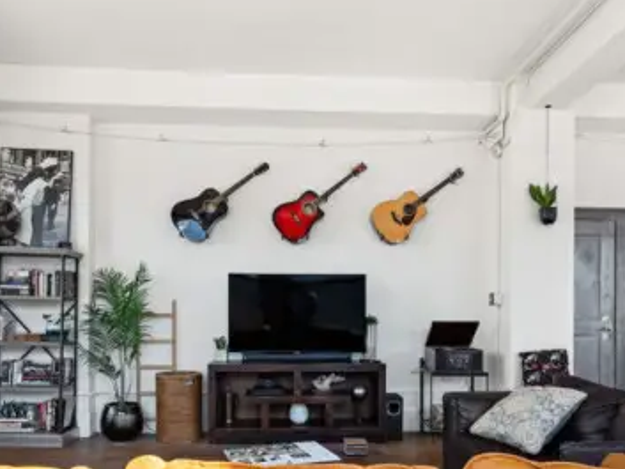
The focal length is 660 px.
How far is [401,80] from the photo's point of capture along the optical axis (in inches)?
213

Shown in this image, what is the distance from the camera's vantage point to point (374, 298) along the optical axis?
5740 millimetres

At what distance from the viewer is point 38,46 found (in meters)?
4.83

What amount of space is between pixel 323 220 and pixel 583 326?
97.9 inches

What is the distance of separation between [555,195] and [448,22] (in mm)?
1705

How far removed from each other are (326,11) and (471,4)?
87 cm

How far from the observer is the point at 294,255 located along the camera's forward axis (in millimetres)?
5711

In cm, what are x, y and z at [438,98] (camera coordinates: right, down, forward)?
(100, -106, 542)

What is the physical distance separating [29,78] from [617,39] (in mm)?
4106

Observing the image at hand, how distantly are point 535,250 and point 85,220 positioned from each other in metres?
3.63

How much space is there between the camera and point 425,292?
5796 millimetres

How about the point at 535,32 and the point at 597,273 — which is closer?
the point at 535,32

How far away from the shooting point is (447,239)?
19.2 feet

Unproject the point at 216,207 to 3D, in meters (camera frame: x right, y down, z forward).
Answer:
(-0.80, -0.20, 5.53)

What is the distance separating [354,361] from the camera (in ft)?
17.4

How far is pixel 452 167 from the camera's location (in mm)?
5922

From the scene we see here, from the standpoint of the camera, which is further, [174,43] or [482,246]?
[482,246]

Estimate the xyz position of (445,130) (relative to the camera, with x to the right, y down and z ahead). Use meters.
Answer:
(1.14, -0.87, 5.81)

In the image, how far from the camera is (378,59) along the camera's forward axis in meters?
5.00

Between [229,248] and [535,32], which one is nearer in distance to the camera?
[535,32]

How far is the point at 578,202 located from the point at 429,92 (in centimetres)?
174
